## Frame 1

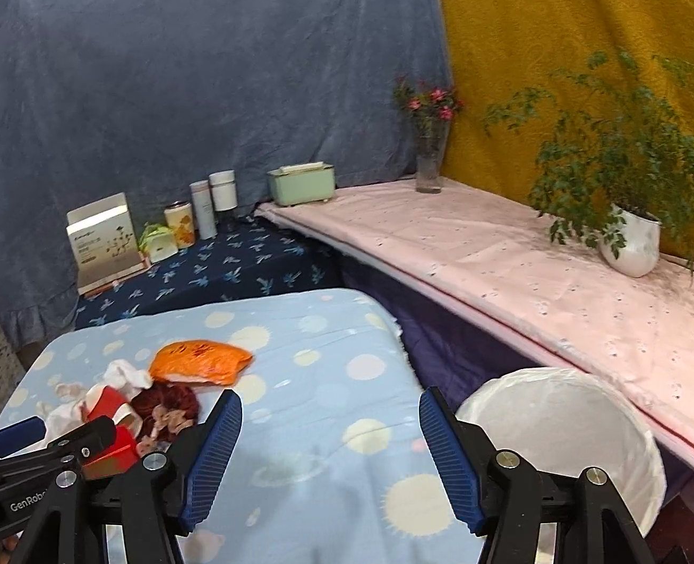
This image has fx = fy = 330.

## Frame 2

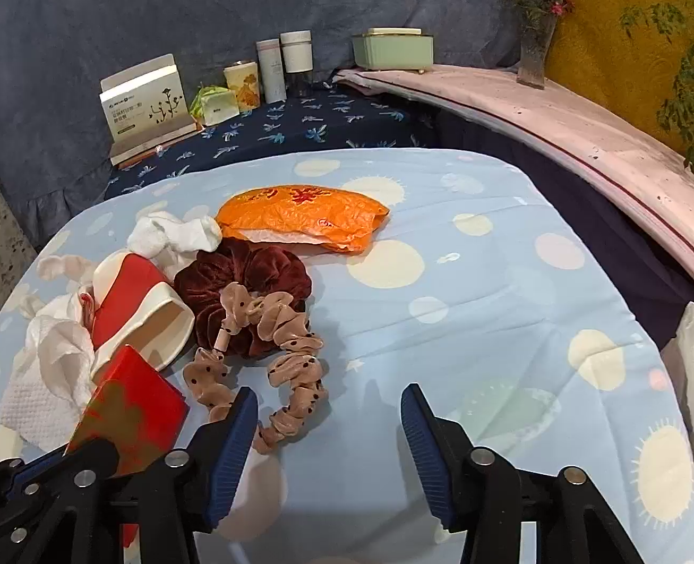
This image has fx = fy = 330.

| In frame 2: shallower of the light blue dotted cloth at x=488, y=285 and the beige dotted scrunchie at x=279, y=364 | the beige dotted scrunchie |
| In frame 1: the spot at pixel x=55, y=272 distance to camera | 70.4 cm |
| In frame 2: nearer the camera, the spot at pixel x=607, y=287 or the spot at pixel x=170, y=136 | the spot at pixel x=607, y=287 |
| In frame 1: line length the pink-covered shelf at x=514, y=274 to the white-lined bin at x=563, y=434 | 29.1 cm |
